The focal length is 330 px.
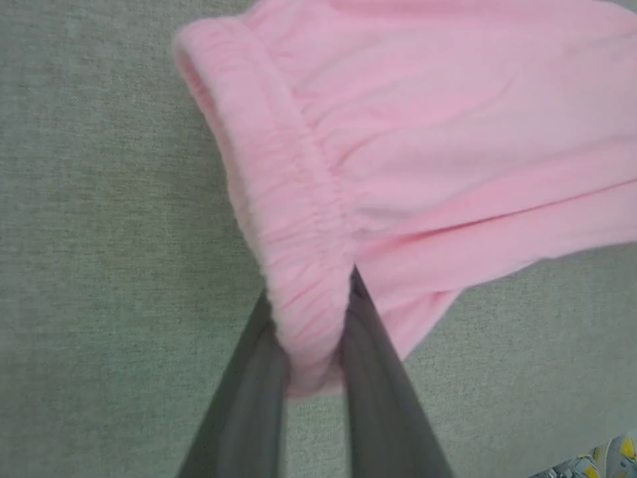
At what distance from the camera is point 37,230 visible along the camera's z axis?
10.4 cm

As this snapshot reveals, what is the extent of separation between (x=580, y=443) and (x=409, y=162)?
226mm

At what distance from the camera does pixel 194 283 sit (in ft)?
0.401

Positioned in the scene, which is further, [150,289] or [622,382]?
[622,382]

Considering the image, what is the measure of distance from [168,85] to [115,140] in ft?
0.092

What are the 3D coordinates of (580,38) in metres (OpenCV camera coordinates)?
(0.157, -0.120, 0.189)

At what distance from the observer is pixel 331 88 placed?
127mm

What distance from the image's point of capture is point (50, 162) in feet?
0.341

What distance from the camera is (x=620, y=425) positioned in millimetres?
229

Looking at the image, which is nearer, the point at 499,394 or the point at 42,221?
the point at 42,221

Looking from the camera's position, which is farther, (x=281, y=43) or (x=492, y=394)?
(x=492, y=394)

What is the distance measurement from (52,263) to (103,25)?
87mm

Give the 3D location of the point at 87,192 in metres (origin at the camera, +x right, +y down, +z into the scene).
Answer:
(-0.081, -0.016, 0.108)

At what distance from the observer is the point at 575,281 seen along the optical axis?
0.200 m

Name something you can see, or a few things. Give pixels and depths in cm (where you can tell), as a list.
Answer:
- gathered waistband [286, 200]
- garment [444, 120]: 15.1 cm
- worktop [13, 265]: 10.2 cm

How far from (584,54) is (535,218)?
0.109 meters

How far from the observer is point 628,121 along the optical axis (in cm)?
20.4

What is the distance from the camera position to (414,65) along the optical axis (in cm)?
14.5
